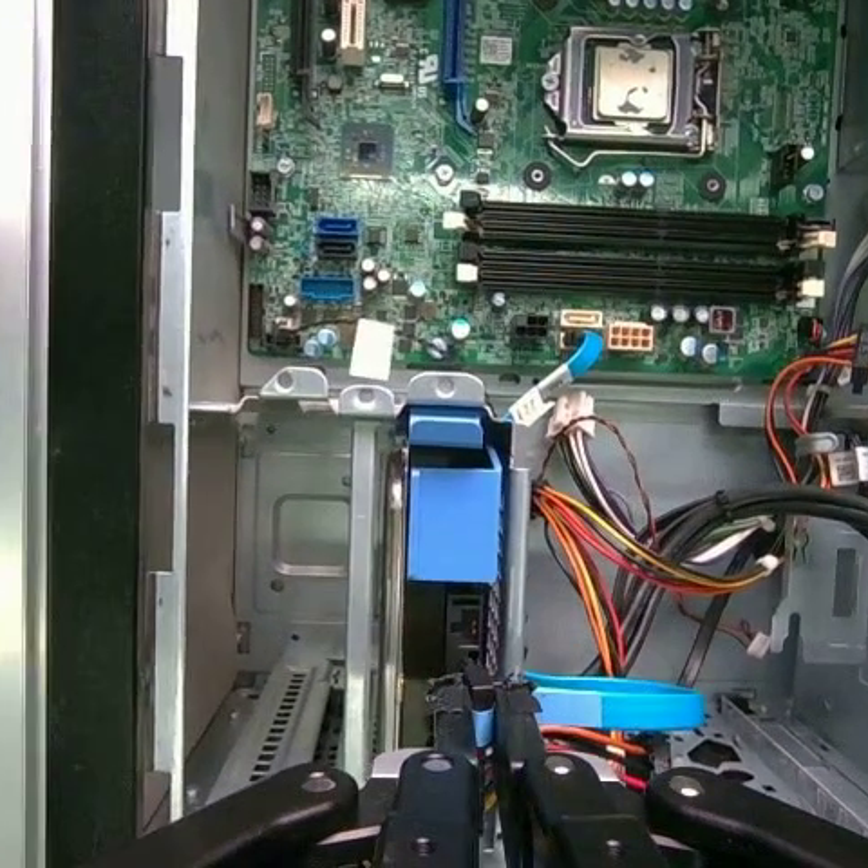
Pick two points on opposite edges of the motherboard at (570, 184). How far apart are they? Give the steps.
True size: about 24.5 cm
Endpoints: (249, 177), (826, 191)
Size in the image = sqrt((826 - 249)^2 + (191 - 177)^2) = 577 px
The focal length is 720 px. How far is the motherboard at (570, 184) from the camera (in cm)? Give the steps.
Depth = focal length * true size / size in the image = 720 * 24.5 / 577 = 30.6 cm
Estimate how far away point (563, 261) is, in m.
0.30
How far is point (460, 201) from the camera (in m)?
0.28
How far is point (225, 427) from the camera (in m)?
0.29
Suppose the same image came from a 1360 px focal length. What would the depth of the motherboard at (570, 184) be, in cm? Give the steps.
Depth = focal length * true size / size in the image = 1360 * 24.5 / 577 = 57.7 cm
